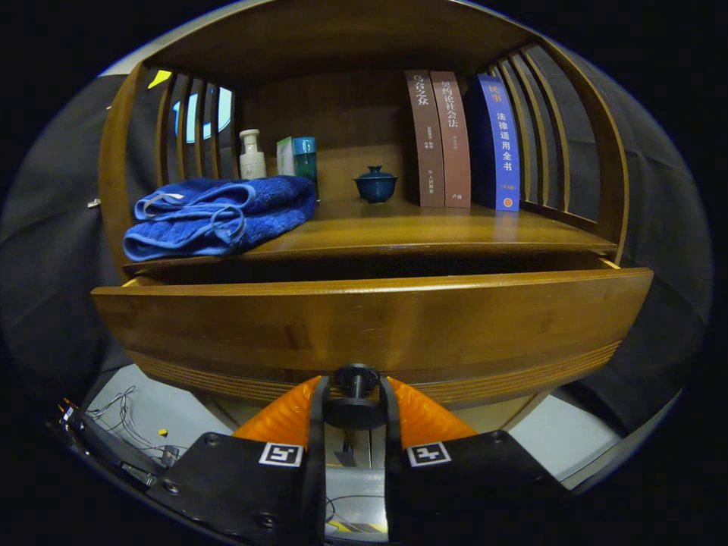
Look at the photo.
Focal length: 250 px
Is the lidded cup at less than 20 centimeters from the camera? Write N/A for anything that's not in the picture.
no
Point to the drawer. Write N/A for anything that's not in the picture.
<366, 322>
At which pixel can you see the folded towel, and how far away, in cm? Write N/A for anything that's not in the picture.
<218, 214>, 16.0 centimeters
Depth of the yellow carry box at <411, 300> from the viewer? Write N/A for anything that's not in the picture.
N/A
